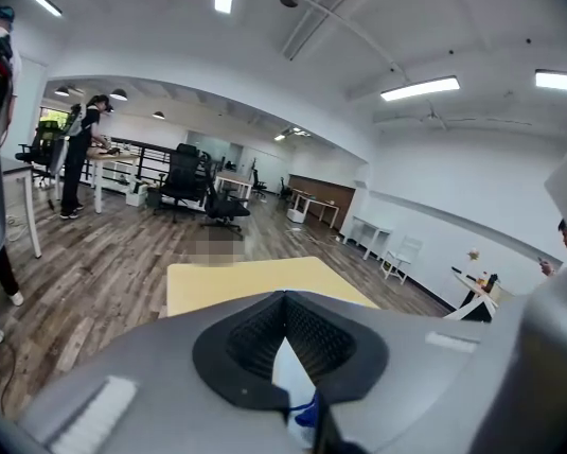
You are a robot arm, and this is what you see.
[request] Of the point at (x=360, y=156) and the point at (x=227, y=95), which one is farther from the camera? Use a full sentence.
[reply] Measured from the camera, the farther of the point at (x=227, y=95) and the point at (x=360, y=156) is the point at (x=360, y=156).
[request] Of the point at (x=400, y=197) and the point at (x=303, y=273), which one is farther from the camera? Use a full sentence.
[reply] Measured from the camera, the farther of the point at (x=303, y=273) and the point at (x=400, y=197) is the point at (x=400, y=197).
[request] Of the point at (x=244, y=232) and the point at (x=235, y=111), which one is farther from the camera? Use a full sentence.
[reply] Measured from the camera, the farther of the point at (x=235, y=111) and the point at (x=244, y=232) is the point at (x=235, y=111).
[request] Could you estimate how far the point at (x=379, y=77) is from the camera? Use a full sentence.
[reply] The distance from the camera to the point at (x=379, y=77) is 1.92m.
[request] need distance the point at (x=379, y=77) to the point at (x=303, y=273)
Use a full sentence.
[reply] Measured point to point, the point at (x=379, y=77) and the point at (x=303, y=273) are 3.56m apart.
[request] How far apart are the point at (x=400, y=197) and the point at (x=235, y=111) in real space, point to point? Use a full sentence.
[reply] The segment joining the point at (x=400, y=197) and the point at (x=235, y=111) has a length of 5.19m.
